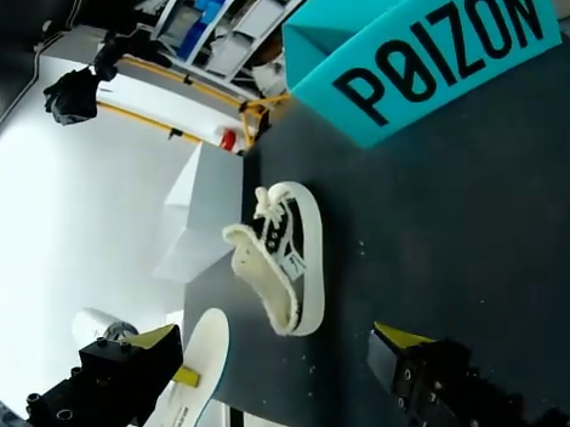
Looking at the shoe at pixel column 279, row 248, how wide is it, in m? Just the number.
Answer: 0.137
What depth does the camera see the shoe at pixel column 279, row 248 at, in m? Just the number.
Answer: 0.354
